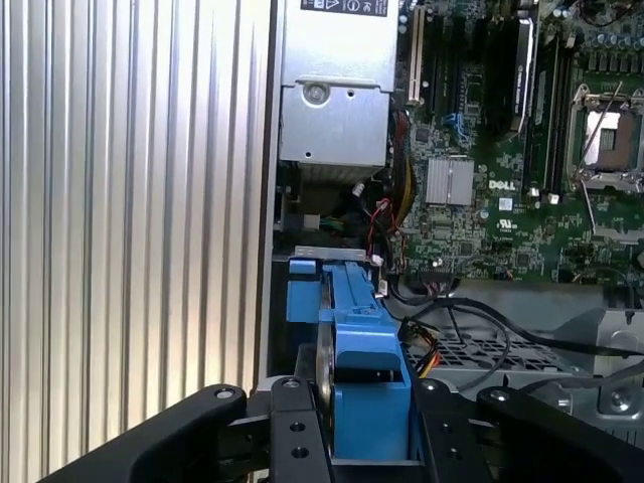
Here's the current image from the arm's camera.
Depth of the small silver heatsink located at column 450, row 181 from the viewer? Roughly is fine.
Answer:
38 centimeters
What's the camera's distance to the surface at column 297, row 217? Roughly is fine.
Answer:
27 centimeters
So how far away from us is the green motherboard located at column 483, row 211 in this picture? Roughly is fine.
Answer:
38 centimeters
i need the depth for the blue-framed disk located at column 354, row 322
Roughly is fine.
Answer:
13 centimeters
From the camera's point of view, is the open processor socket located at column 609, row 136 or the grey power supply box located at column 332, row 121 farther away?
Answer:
The open processor socket
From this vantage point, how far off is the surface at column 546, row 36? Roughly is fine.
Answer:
36 centimeters
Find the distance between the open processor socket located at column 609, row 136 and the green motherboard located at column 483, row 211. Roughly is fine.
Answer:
15 centimeters
